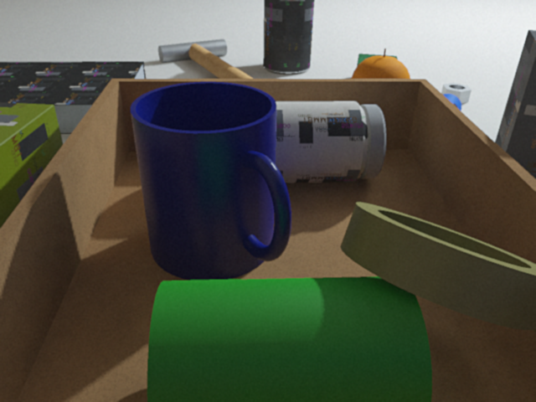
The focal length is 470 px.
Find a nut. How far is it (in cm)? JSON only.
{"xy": [457, 91], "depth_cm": 60.9}
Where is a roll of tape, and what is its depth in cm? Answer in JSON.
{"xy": [443, 266], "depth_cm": 19.2}
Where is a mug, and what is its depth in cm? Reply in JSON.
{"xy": [211, 178], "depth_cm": 27.1}
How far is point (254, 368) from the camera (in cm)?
18.3
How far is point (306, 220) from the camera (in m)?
0.375
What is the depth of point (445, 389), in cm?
24.5
